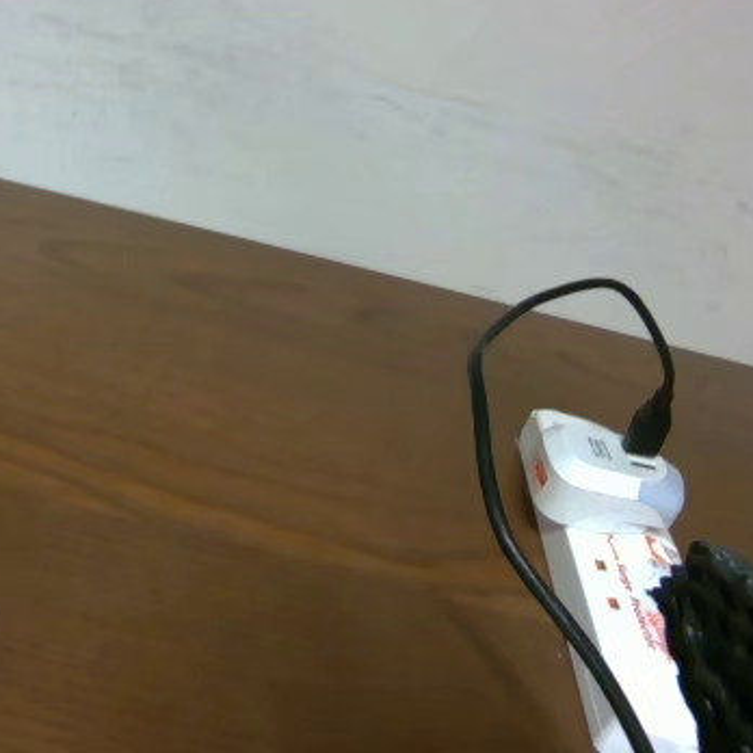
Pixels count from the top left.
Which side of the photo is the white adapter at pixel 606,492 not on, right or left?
left
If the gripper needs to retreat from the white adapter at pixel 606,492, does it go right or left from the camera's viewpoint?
left
